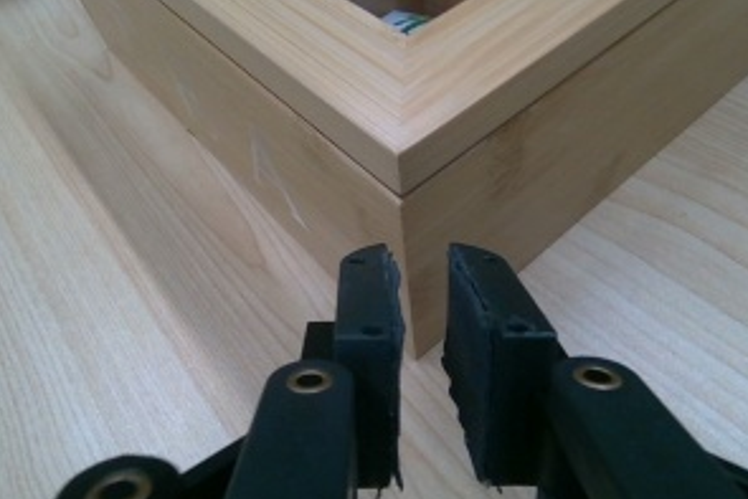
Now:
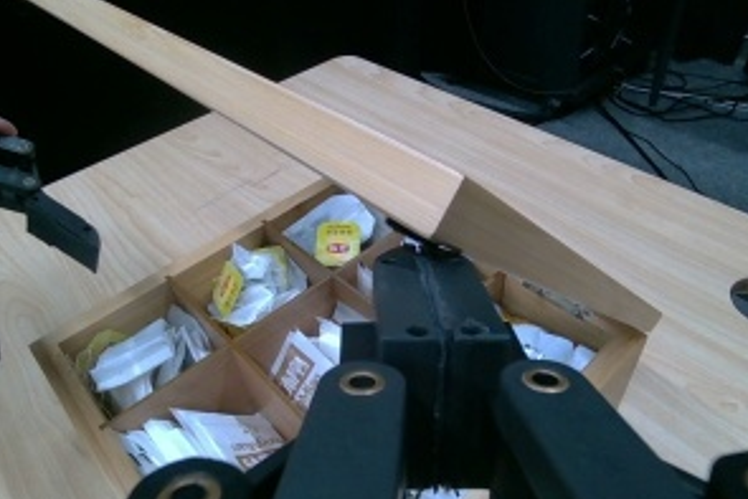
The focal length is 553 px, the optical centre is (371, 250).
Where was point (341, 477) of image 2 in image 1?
on the gripper
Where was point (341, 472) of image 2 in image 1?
on the gripper
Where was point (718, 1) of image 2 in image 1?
out of view
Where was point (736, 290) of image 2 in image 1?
out of view
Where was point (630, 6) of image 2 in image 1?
out of view
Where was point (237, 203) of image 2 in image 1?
out of view
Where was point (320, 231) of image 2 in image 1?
out of view
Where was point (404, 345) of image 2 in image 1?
on the gripper
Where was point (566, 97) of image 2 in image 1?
out of view
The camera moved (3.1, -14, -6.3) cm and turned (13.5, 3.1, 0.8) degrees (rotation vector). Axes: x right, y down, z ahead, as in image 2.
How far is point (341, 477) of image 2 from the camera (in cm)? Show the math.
Same point in image 1: it moves with the camera, so can't triangulate
Estimated depth: about 5.4 cm
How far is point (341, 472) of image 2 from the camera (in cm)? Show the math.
Same point in image 1: it moves with the camera, so can't triangulate
Estimated depth: about 5.5 cm
